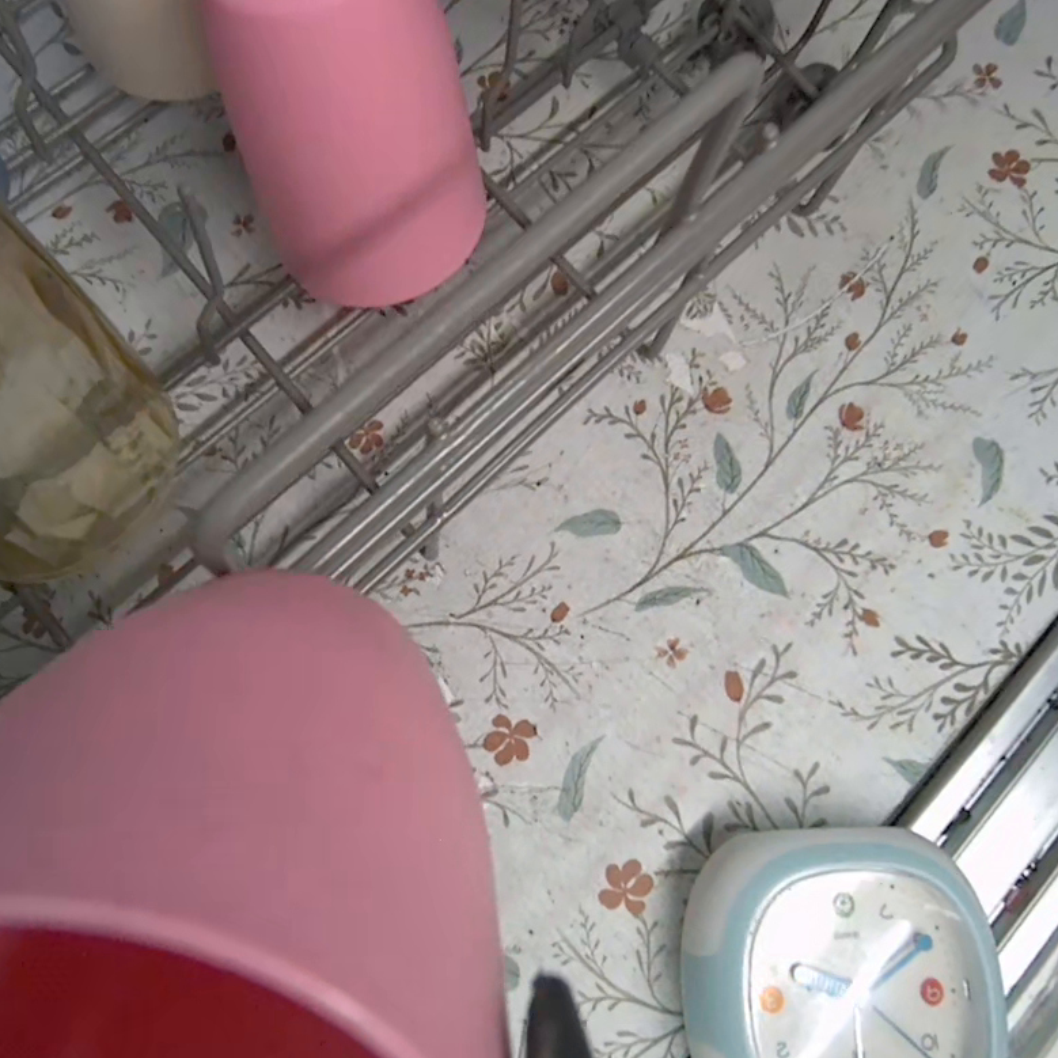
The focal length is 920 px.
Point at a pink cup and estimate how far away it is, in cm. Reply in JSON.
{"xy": [329, 38], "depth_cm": 24.9}
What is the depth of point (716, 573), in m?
0.36
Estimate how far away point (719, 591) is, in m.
0.36
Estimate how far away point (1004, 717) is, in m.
0.35
